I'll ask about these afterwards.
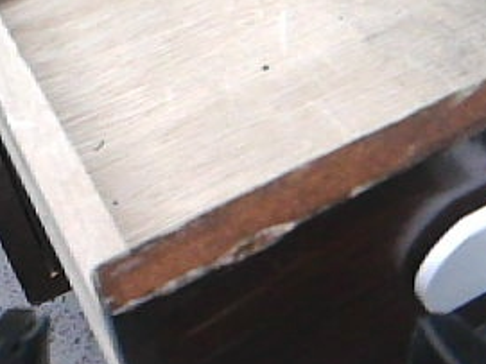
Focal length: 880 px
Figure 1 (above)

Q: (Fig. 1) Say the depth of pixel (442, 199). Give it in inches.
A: 6.2 inches.
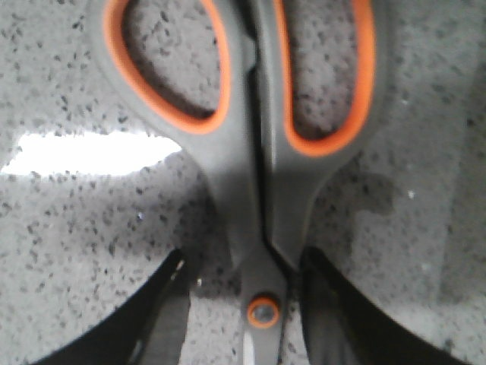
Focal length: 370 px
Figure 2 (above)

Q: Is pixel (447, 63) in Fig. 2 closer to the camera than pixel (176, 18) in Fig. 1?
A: Yep.
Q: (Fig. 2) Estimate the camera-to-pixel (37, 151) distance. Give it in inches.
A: 4.6 inches.
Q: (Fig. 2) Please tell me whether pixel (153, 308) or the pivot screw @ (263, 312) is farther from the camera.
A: The pivot screw @ (263, 312).
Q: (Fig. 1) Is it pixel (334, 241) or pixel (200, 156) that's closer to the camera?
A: Pixel (334, 241).
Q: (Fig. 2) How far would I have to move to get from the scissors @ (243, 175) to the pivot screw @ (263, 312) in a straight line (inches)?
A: 1.8 inches.
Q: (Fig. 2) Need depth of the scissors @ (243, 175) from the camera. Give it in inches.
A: 4.3 inches.
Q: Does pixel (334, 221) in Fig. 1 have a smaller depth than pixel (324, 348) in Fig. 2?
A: Nope.
